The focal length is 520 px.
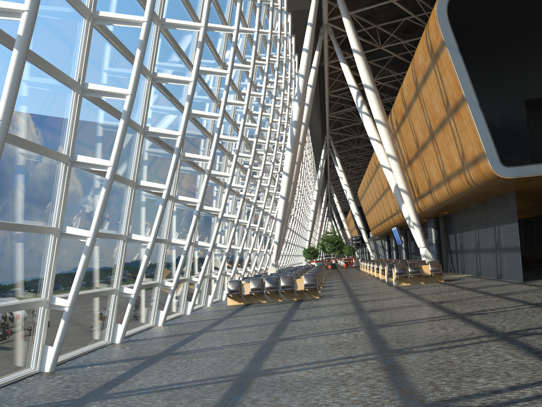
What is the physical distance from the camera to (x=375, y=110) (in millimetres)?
24597

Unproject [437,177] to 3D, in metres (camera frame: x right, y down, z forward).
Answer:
(6.28, -0.95, 19.84)

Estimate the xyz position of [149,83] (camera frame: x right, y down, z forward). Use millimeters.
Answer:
(-2502, -2444, 10996)

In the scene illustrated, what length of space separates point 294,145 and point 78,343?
17.3 m

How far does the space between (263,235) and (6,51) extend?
2064 cm

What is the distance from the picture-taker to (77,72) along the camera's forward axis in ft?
27.0

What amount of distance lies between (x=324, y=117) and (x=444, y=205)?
30031mm

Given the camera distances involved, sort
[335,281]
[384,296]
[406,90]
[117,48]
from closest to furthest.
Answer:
[117,48] → [384,296] → [406,90] → [335,281]

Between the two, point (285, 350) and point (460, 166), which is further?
point (460, 166)

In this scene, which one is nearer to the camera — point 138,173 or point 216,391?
point 216,391

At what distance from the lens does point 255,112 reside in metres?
21.8

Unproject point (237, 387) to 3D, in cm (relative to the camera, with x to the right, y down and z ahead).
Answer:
(-38, 209, 574)

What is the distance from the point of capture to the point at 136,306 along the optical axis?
39.3 ft

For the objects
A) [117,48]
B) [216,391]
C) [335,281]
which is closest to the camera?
[216,391]

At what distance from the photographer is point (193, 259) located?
16409mm

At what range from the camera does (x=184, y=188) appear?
1453 centimetres

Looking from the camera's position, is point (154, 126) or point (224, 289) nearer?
point (154, 126)

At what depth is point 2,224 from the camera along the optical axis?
262 inches

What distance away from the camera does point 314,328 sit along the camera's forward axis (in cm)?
1014

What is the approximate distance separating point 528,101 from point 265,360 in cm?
1739

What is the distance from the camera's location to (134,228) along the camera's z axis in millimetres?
11243

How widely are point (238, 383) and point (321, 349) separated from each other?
2083mm

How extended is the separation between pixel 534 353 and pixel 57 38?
7.60 meters
